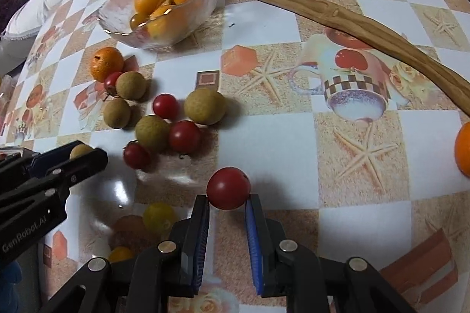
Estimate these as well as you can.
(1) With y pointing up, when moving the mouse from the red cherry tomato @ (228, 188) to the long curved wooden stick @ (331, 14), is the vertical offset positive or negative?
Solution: positive
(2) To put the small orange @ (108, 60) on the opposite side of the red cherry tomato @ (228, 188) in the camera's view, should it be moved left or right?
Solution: right
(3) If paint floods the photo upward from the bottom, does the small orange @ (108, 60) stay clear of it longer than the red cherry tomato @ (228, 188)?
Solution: yes
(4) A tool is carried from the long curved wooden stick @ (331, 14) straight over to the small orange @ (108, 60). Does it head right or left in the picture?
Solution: left
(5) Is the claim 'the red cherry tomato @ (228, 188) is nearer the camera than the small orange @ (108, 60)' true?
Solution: yes
